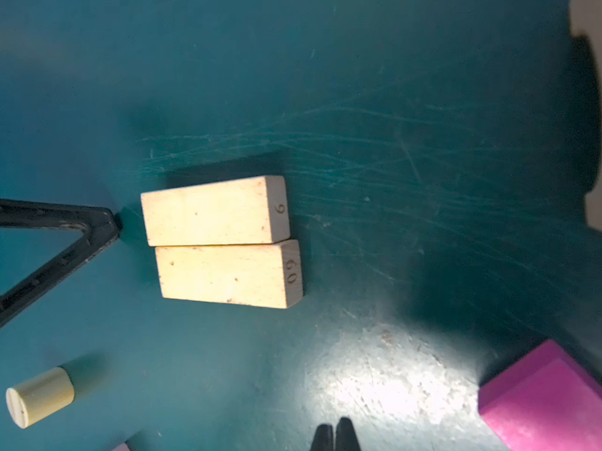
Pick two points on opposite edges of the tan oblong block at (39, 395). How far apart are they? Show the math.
Physical size: about 2.8 cm
Edges: (32, 378), (48, 415)
Size in the image = sqrt((48 - 32)^2 + (415 - 378)^2) = 40 px
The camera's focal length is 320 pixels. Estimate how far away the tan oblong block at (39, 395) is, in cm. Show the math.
Distance = focal length * physical size / size in the image = 320 * 2.8 / 40 = 22.4 cm
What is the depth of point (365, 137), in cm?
11.7
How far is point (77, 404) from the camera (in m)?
0.252
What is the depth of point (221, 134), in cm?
14.5
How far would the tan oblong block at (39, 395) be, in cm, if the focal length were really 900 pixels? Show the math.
Distance = focal length * physical size / size in the image = 900 * 2.8 / 40 = 63.0 cm
